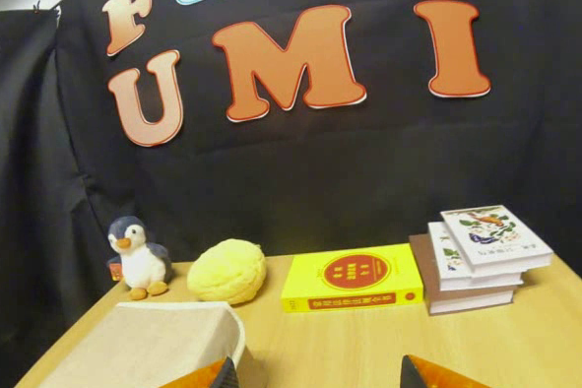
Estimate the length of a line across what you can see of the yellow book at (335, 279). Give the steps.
Actual span: about 25.7 cm
Edge pixels: (285, 284), (417, 272)
Apparent span = sqrt((417 - 285)^2 + (284 - 272)^2) = 133 px
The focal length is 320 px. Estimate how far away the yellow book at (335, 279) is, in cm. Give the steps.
Distance from the camera = focal length * actual span / apparent span = 320 * 25.7 / 133 = 61.8 cm
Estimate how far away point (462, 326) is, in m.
0.47
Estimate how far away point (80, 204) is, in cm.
96.2
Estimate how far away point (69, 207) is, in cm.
92.8
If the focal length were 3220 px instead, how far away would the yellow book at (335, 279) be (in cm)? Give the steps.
Distance from the camera = focal length * actual span / apparent span = 3220 * 25.7 / 133 = 622.2 cm
